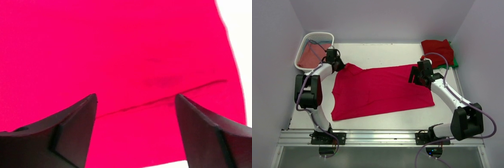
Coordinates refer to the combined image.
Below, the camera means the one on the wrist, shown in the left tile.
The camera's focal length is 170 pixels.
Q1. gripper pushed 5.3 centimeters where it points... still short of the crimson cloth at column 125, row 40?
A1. Yes.

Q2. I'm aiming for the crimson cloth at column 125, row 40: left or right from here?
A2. Left, judging by the image.

